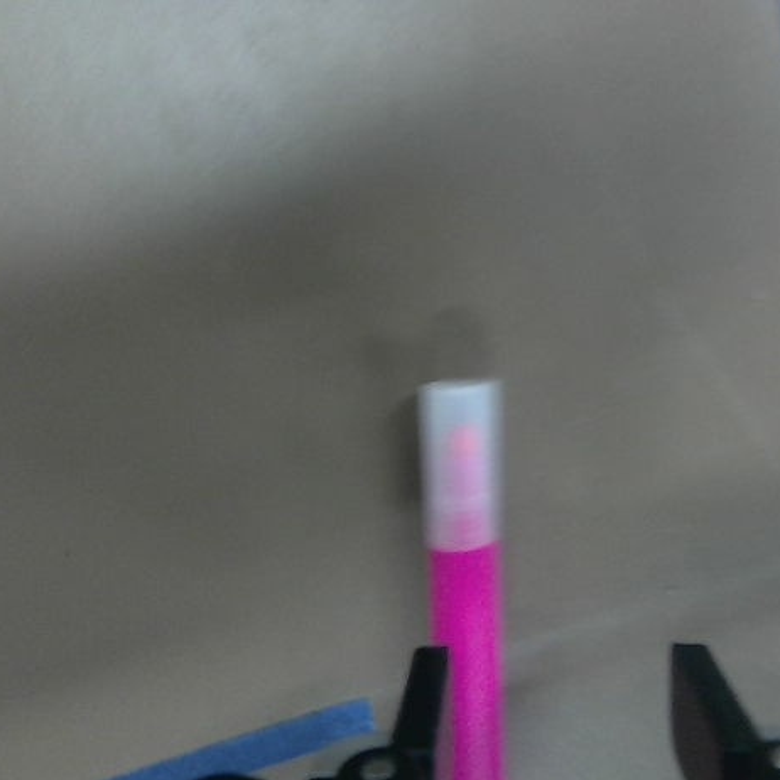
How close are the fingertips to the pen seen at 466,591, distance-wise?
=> 1.3 in
